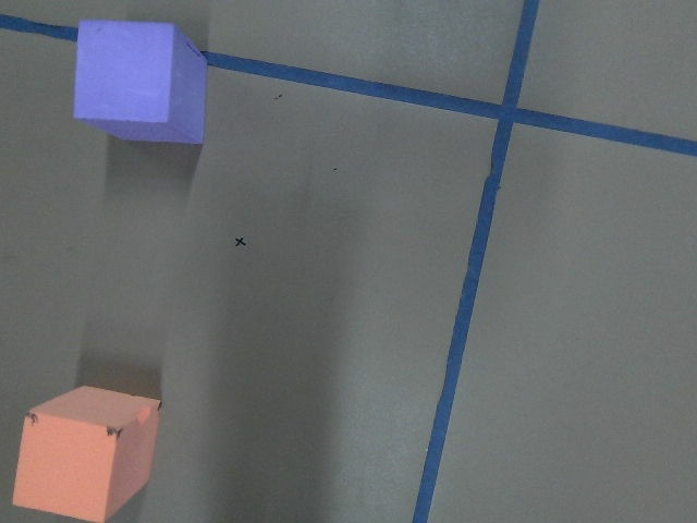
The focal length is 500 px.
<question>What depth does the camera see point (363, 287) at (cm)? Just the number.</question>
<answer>35.6</answer>
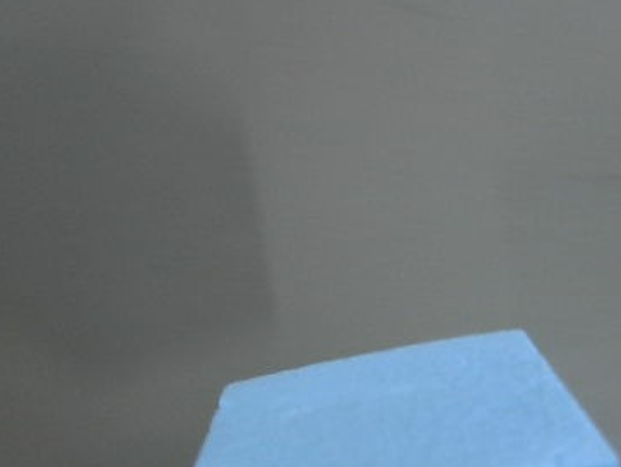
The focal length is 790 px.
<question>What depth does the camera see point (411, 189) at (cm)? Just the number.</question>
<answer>24.9</answer>
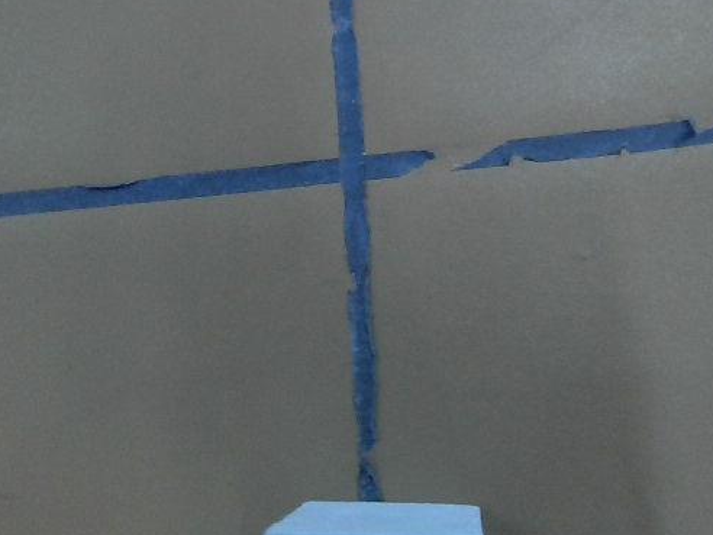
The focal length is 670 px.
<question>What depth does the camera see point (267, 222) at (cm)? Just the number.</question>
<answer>26.4</answer>
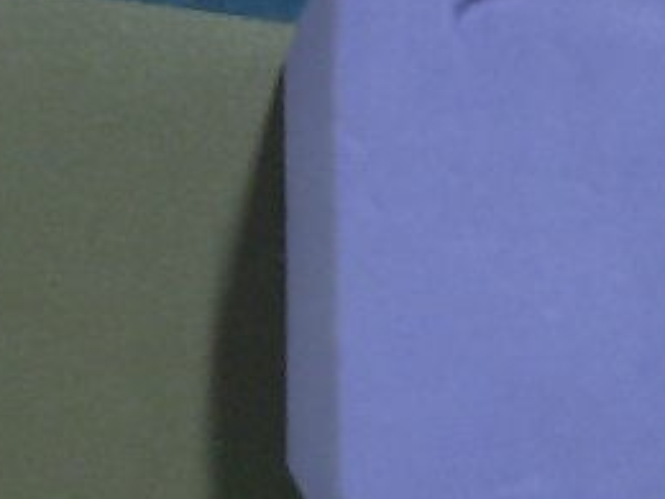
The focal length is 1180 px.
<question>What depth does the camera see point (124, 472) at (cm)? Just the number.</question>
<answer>17.0</answer>
